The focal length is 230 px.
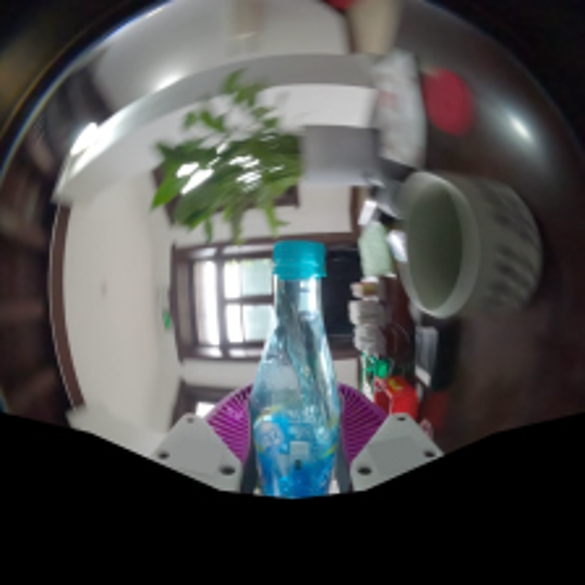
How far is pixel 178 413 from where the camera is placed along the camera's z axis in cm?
304.2

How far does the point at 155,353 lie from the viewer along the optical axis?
3004 mm

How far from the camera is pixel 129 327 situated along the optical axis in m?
2.470

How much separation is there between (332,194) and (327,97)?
2.637 metres

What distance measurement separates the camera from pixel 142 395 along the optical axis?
2447 mm

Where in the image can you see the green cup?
[463,241]

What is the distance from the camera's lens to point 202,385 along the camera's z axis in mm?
3412

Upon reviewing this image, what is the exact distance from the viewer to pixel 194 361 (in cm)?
339.4

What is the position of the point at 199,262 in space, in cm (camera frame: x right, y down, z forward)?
(-163.0, -49.7, 370.0)

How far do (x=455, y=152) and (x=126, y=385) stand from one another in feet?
11.107

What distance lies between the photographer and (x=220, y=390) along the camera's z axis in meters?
3.414

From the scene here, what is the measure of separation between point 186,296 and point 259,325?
1348 mm

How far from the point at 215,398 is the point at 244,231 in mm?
2798

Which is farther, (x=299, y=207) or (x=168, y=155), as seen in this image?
(x=299, y=207)

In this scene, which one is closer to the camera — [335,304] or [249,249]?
[335,304]

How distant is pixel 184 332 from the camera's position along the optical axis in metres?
3.402

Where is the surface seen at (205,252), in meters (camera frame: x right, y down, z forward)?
(-1.430, -0.630, 3.442)

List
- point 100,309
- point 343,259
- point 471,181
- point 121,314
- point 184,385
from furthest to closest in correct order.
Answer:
point 184,385 > point 121,314 > point 100,309 > point 343,259 > point 471,181
